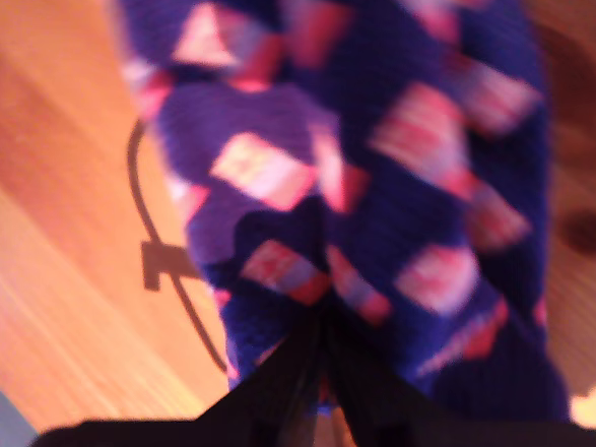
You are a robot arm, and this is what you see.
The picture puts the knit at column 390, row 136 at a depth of 8.6cm.
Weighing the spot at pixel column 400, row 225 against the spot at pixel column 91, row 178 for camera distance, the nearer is the spot at pixel column 400, row 225.
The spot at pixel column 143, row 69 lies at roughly 11.0cm from the camera.
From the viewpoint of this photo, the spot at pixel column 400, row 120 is 8.6cm away.
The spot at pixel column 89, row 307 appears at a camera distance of 18.4cm.
